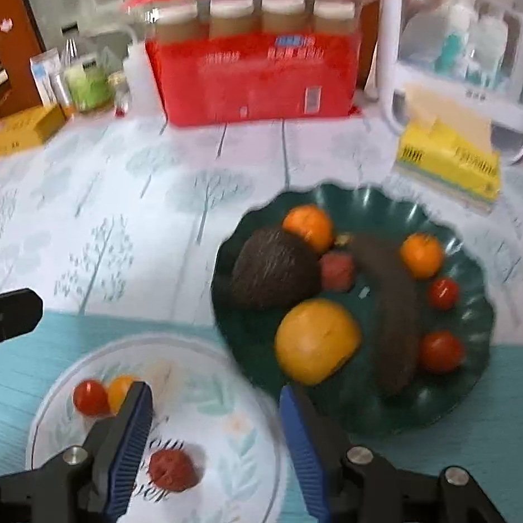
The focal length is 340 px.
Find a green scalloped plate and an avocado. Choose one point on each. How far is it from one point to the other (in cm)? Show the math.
Green scalloped plate: pixel (349, 396), depth ≈ 21.8 cm
Avocado: pixel (277, 268), depth ≈ 23.2 cm
Offset in the image plane ≈ 10.2 cm
Depth offset = 23.2 - 21.8 = 1.4 cm
Total distance = √(offset in the image plane² + depth offset²) = √(10.2² + 1.4²) = 10.3 cm
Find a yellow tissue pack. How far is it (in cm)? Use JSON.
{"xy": [432, 152], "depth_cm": 30.1}
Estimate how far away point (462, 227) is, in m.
0.30
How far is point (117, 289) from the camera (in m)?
0.31
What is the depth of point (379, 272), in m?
0.24
